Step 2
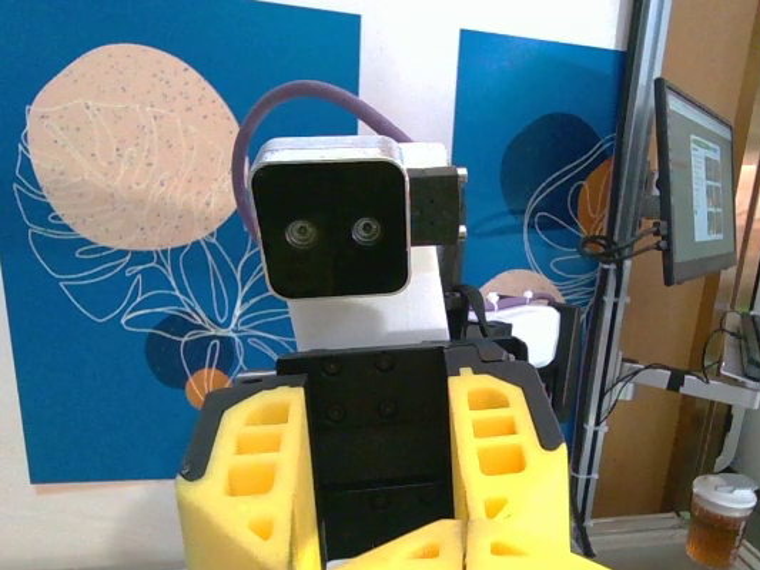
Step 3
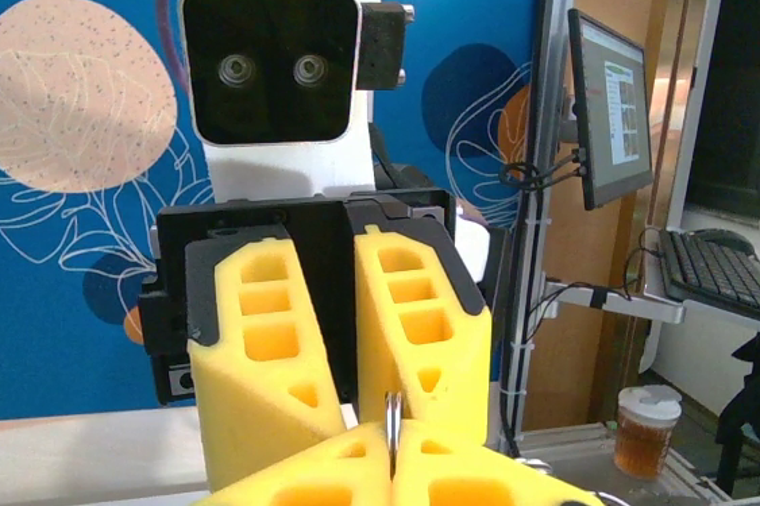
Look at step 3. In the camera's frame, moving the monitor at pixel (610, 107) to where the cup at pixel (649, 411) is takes 11.6 centimetres to the right, 43.7 centimetres down and 12.9 centimetres forward.
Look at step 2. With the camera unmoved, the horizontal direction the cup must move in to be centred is left.
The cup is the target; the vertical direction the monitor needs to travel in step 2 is down.
